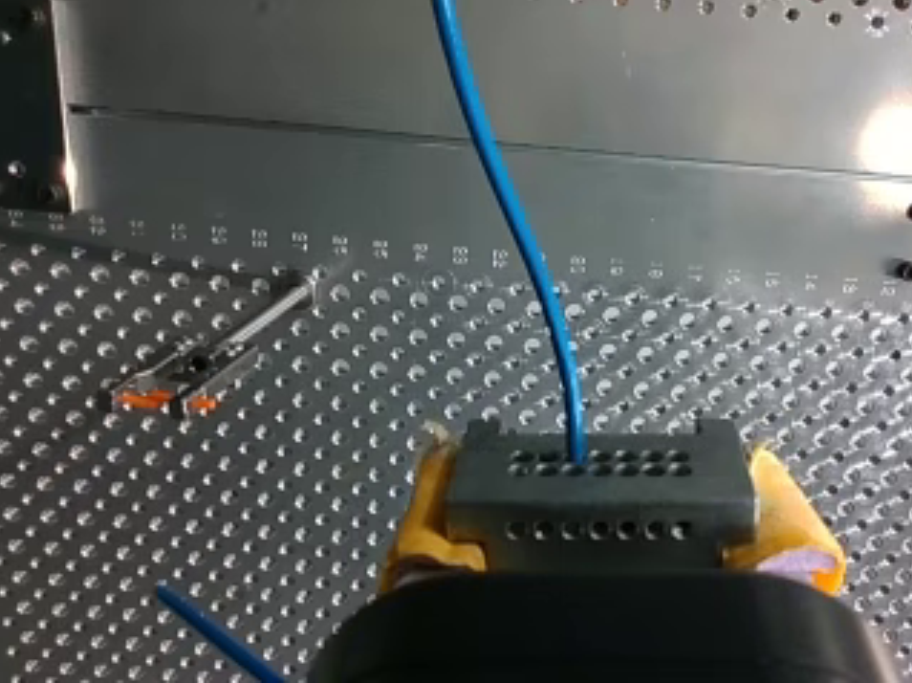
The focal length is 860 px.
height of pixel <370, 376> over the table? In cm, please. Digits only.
0.0
